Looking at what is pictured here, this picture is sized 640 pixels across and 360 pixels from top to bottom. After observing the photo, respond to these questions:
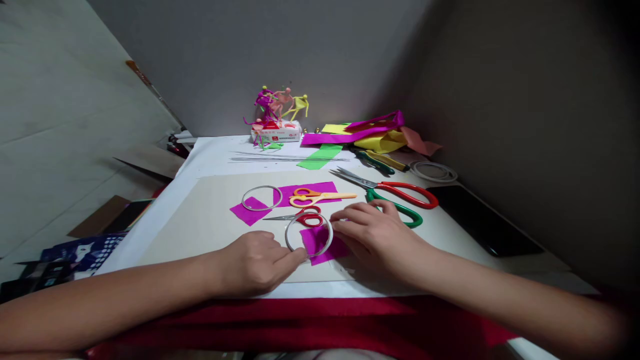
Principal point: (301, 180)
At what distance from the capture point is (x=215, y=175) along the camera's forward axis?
409 mm

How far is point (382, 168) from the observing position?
37.3 centimetres

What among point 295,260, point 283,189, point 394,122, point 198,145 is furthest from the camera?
point 198,145

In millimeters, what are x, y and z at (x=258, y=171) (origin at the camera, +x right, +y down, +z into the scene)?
(-113, -30, 414)

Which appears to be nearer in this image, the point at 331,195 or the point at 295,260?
the point at 295,260

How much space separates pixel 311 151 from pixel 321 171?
0.133 meters

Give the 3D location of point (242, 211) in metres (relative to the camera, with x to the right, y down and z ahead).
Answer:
(-0.115, 0.081, 0.304)

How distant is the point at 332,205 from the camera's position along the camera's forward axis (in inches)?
11.83

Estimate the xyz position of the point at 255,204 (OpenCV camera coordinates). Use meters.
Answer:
(-0.091, 0.064, 0.315)

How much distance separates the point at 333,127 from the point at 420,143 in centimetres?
26.8

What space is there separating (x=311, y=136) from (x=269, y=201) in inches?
13.15

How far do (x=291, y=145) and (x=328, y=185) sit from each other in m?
0.270

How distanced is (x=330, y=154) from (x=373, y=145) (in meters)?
0.123

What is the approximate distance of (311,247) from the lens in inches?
9.37

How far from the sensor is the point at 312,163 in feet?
1.418

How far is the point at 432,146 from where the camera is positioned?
408 millimetres

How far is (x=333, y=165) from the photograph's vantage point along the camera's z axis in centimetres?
41.0

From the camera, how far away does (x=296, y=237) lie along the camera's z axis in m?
0.254

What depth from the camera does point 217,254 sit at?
18.1 cm

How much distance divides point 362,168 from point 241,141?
0.438 m

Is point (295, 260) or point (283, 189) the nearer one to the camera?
point (295, 260)

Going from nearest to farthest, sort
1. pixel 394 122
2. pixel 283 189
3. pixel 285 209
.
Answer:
pixel 285 209
pixel 283 189
pixel 394 122

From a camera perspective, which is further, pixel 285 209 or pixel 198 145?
pixel 198 145
